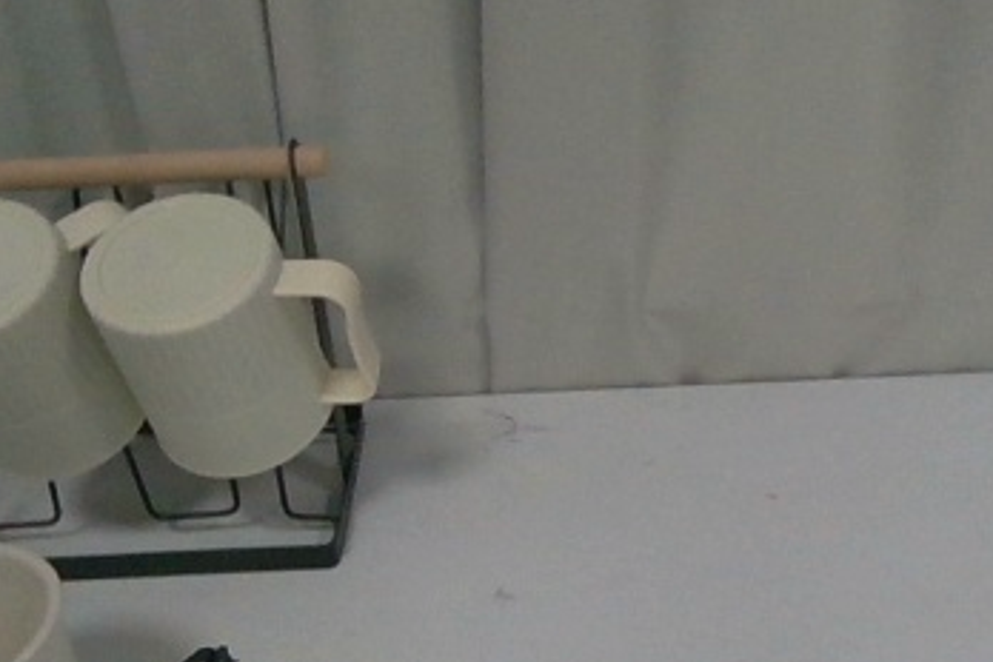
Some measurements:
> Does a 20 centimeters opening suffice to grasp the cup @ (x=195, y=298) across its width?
Yes.
